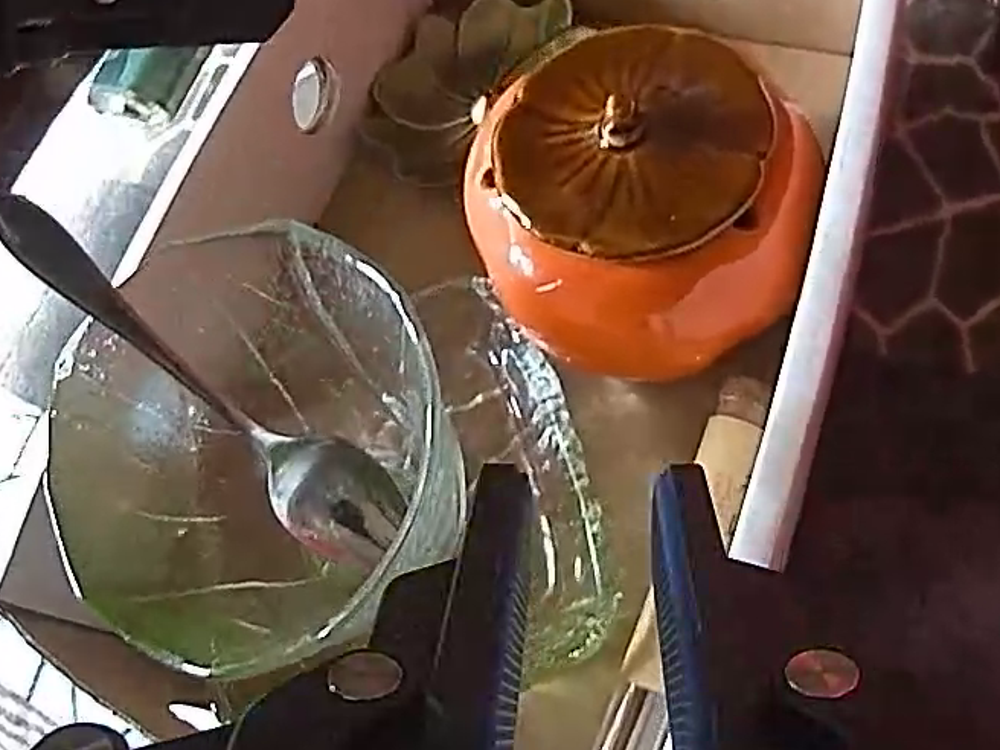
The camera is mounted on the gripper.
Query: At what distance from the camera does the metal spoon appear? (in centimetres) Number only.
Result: 21.3
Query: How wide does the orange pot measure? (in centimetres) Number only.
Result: 8.3
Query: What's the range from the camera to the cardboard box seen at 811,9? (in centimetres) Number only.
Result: 27.9
